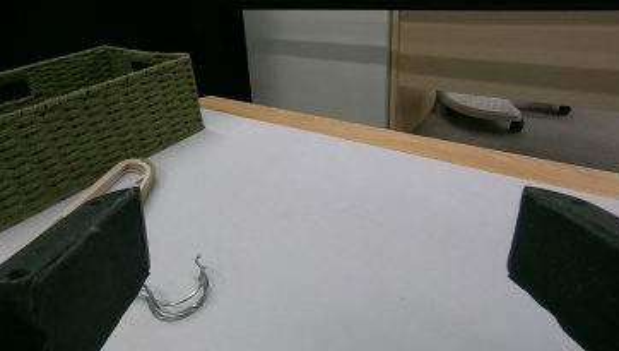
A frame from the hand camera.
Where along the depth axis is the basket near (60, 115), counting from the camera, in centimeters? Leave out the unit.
42.3
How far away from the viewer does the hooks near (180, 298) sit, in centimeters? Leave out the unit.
30.9
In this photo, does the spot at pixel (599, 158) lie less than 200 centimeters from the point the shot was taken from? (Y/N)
Y
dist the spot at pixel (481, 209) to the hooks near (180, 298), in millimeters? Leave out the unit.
298
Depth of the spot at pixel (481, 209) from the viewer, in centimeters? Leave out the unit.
37.9
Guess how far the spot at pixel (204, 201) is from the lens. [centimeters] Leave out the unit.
43.0
